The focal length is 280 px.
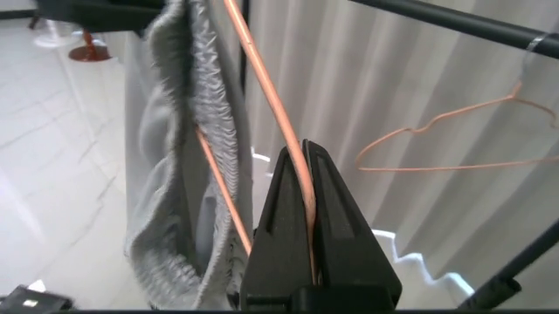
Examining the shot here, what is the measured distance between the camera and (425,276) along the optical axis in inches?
47.98

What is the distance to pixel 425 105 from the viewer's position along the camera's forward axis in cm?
102.0

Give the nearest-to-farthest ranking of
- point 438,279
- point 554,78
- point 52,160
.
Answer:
1. point 554,78
2. point 438,279
3. point 52,160

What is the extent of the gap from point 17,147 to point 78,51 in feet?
5.382

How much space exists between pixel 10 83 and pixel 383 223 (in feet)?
9.405

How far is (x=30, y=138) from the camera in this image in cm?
166.7

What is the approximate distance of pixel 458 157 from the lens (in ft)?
3.312

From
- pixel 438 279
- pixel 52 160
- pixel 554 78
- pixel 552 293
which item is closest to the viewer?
pixel 554 78

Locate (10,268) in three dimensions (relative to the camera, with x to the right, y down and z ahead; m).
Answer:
(-1.046, 0.434, 1.071)

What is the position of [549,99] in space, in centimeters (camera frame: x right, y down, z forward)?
(76.8, -16.2, 78.1)

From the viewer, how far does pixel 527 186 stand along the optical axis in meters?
0.896

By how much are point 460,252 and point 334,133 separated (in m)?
0.727

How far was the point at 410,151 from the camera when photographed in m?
1.126

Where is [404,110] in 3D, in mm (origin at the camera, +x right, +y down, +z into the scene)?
(491, -182, 1083)

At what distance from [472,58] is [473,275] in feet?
2.864

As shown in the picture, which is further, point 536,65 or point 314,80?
point 314,80

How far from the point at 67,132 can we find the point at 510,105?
2253 millimetres

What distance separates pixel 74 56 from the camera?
2668 millimetres

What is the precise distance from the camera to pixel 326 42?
3.881ft

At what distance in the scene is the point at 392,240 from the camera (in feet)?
4.430

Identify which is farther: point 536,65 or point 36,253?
point 36,253

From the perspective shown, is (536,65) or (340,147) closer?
(536,65)

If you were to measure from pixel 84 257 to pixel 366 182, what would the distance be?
127.4 cm
